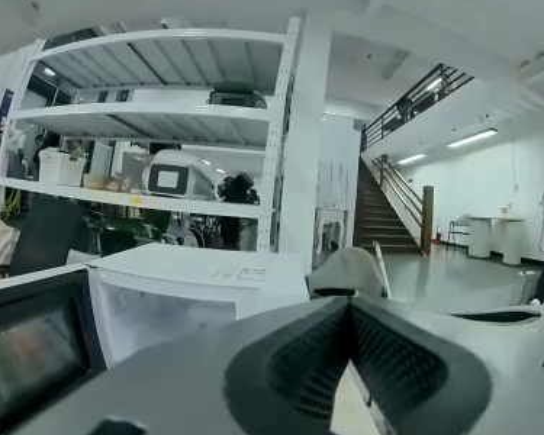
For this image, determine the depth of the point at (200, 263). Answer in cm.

around 50 centimeters

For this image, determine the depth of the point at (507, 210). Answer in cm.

around 223 centimeters

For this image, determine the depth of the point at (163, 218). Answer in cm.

around 227 centimeters

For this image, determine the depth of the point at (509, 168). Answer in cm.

around 214 centimeters

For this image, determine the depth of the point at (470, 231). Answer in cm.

around 277 centimeters

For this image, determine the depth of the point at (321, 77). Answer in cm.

around 129 centimeters

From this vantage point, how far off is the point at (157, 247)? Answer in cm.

around 61 centimeters

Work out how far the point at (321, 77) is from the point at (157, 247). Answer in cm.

around 137 centimeters

